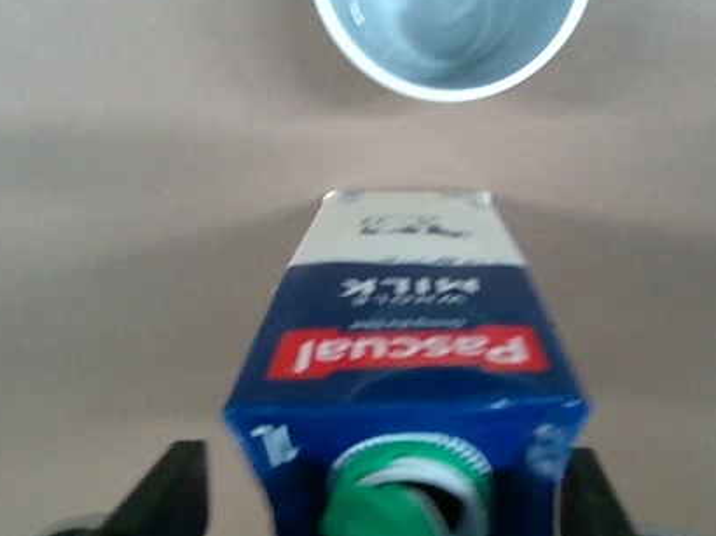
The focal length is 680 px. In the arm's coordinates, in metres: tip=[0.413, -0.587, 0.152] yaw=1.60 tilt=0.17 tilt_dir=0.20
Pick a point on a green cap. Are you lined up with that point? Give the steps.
Green cap: pixel (395, 535)
Where the gripper would land: (383, 490)
Offset right in the image ≈ 0.005 m
Offset up in the image ≈ 0.022 m (measured parallel to the ground, though from here the point appears below the landing spot)
Image right, in the arm's axes = (cos(yaw), sin(yaw)) = (cos(1.60), sin(1.60)) = (-0.029, 1.000)
Image up, in the arm's axes = (-sin(yaw), cos(yaw)) = (-1.000, -0.029)
Move = offset right × image right + offset up × image up = 0.005 × (-0.029, 1.000) + 0.022 × (-1.000, -0.029) = (-0.022, 0.004) m
Target = tip + move = (0.413, -0.587) + (-0.022, 0.004) = (0.391, -0.583) m
Length of the move = √((-0.022)² + 0.004²) = 0.022 m
Lined up (within 0.02 m)? 0.022 ≥ 0.02, so no
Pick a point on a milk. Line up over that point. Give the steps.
Milk: pixel (407, 384)
Where the gripper would land: (383, 490)
Offset right in the image ≈ 0.007 m
Offset up in the image ≈ 0.039 m
Image right, in the arm's axes = (cos(yaw), sin(yaw)) = (cos(1.60), sin(1.60)) = (-0.029, 1.000)
Image up, in the arm's axes = (-sin(yaw), cos(yaw)) = (-1.000, -0.029)
Move = offset right × image right + offset up × image up = 0.007 × (-0.029, 1.000) + 0.039 × (-1.000, -0.029) = (-0.039, 0.006) m
Target = tip + move = (0.413, -0.587) + (-0.039, 0.006) = (0.374, -0.581) m
Length of the move = √((-0.039)² + 0.006²) = 0.039 m
Lined up before the move (within 0.02 m)? 0.039 ≥ 0.02, so no
